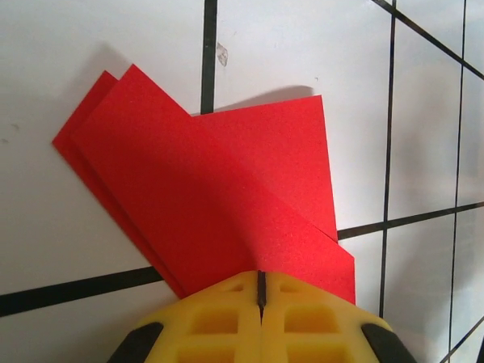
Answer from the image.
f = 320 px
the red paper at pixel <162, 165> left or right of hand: Left
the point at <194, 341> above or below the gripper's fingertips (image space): Below
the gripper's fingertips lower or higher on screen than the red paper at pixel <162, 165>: Lower
